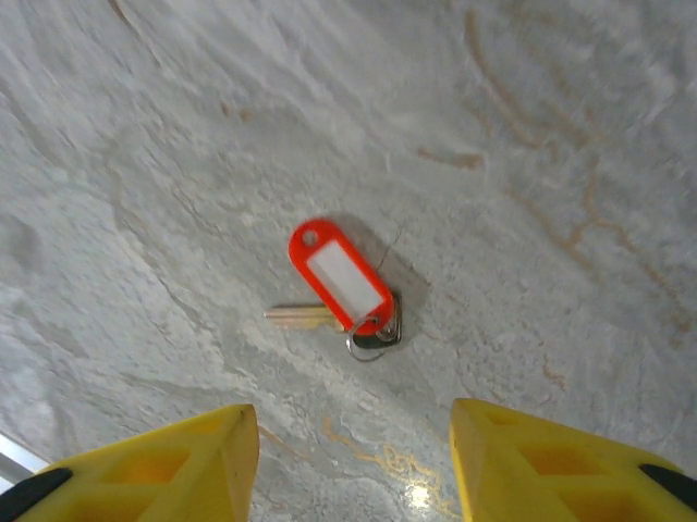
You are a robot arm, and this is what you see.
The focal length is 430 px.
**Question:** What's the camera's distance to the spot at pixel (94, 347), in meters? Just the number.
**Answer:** 0.174

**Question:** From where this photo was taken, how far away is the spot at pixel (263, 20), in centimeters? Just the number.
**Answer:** 15.2

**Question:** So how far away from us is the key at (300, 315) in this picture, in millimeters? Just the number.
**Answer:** 165

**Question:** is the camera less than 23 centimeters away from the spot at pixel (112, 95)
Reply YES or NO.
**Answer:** YES

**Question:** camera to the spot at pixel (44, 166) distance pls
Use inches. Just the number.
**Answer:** 6.6

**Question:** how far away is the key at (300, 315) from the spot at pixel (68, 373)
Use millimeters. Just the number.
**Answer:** 103

